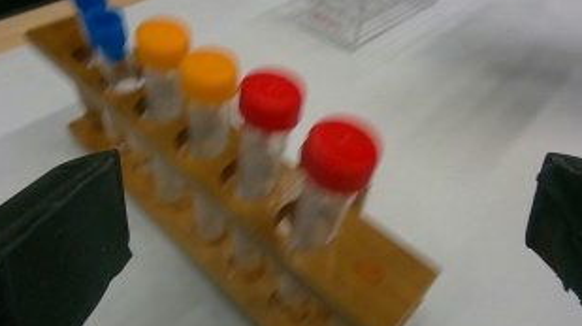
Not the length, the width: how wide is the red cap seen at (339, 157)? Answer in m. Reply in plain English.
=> The red cap seen at (339, 157): about 0.021 m.
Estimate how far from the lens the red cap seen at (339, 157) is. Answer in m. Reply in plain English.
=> Approximately 0.111 m.
